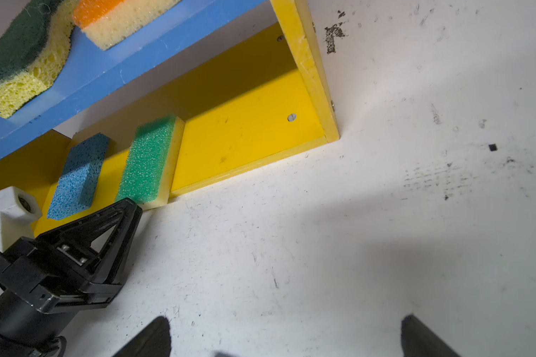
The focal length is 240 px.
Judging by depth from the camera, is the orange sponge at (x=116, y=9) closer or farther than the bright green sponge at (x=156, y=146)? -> closer
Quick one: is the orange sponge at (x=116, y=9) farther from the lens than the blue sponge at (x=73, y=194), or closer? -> closer
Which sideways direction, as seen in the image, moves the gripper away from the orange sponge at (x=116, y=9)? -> right
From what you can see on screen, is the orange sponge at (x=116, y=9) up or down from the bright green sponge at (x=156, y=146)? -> up
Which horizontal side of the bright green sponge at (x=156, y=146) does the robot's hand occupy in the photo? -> right
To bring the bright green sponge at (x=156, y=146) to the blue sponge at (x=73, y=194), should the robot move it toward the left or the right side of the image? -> left
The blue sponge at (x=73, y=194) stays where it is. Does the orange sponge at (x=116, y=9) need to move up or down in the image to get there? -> down
